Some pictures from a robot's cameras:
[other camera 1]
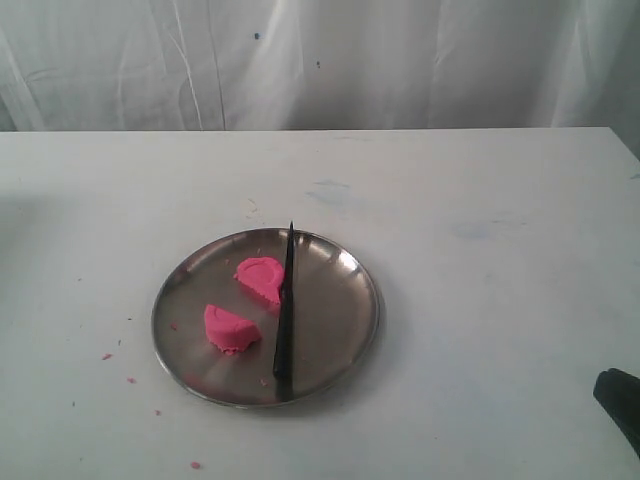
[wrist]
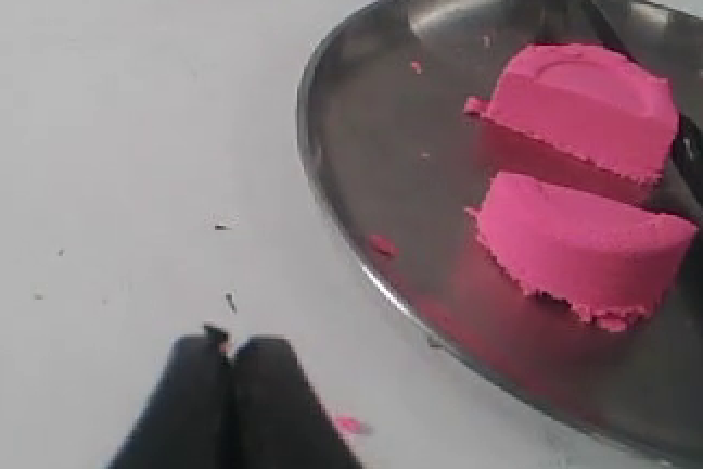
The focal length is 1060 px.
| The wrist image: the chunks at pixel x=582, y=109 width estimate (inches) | 1.8 |
